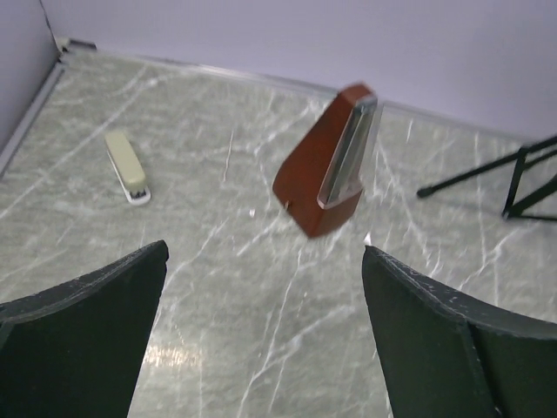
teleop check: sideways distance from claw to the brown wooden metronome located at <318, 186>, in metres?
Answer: About 0.054 m right.
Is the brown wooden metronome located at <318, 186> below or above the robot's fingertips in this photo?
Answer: The brown wooden metronome located at <318, 186> appears above the robot's fingertips in the photo.
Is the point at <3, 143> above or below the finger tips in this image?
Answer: In the image, the point at <3, 143> is above the finger tips.
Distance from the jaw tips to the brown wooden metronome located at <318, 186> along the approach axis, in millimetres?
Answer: Roughly 215 mm.
